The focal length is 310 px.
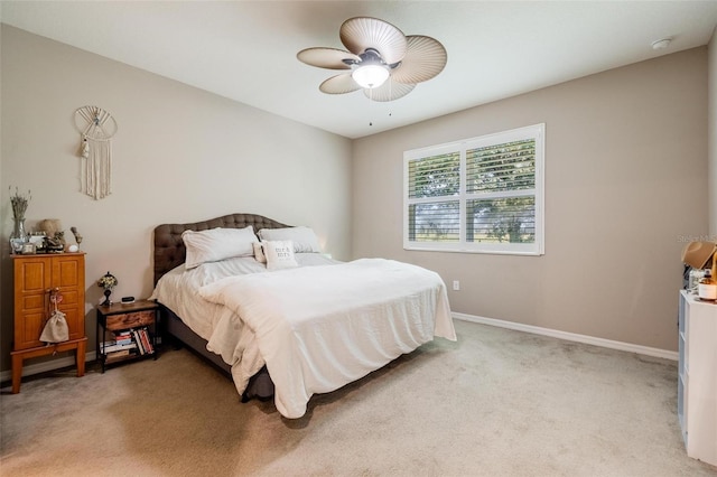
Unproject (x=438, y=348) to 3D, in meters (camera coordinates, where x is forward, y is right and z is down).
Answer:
(2.92, 0.75, 1.03)

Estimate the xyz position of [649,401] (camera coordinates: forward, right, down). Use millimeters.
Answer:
(2035, 1888, 1058)

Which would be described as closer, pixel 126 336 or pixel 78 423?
pixel 78 423

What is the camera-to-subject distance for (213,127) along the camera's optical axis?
3.46m

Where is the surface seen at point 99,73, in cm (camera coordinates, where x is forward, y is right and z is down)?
(273, -226, -144)

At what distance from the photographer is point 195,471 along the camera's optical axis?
4.67 ft

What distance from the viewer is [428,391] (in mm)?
2158

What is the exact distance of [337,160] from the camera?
4961 millimetres

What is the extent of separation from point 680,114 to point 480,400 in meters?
2.89

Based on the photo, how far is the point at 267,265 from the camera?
3.12 m

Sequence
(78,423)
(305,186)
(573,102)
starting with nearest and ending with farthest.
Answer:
(78,423) → (573,102) → (305,186)

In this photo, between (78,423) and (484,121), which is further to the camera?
(484,121)

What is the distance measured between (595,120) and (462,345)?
8.27 feet

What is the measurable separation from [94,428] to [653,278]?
425 centimetres

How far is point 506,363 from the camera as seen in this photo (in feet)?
8.61

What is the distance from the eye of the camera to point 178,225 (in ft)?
10.5

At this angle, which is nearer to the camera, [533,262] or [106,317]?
[106,317]

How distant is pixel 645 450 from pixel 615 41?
2.84 m

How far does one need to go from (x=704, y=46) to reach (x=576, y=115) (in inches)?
36.1

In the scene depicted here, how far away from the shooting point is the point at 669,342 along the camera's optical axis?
2.69 m

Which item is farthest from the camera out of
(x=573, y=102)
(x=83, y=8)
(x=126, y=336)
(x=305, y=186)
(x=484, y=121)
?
(x=305, y=186)

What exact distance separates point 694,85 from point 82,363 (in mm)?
5320

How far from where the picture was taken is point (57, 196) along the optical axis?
2545mm
